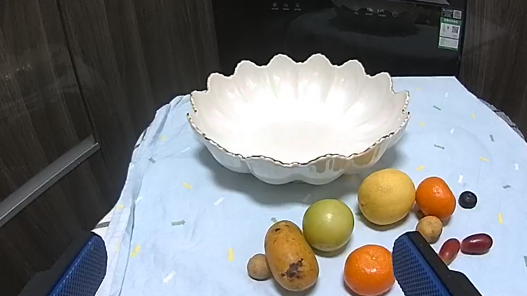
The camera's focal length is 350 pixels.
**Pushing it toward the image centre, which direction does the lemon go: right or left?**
left

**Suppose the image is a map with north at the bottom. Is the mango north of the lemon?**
yes

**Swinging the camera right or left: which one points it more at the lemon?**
right

